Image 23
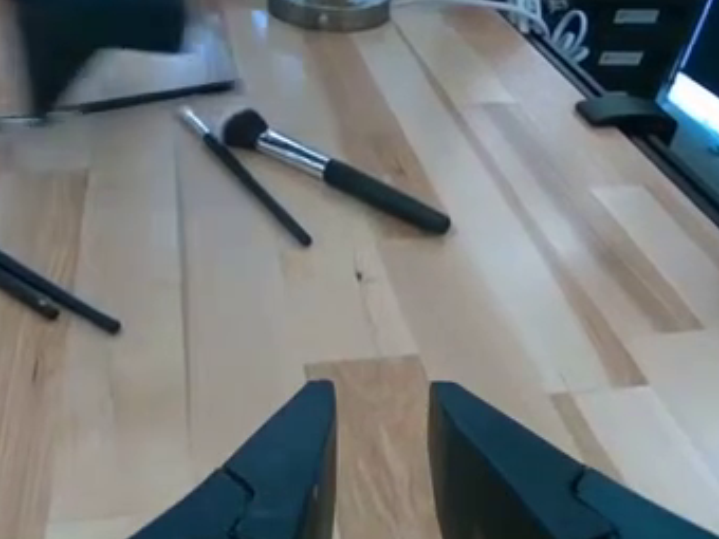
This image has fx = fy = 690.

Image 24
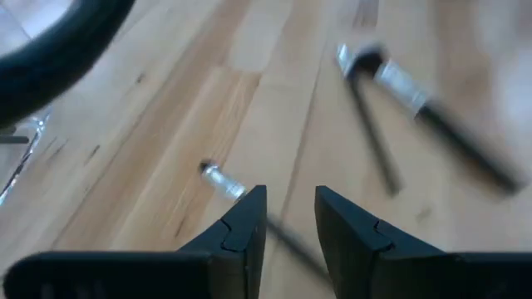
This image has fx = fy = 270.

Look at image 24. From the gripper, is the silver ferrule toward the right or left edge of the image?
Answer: right
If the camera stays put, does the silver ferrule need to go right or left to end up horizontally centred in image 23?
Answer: right
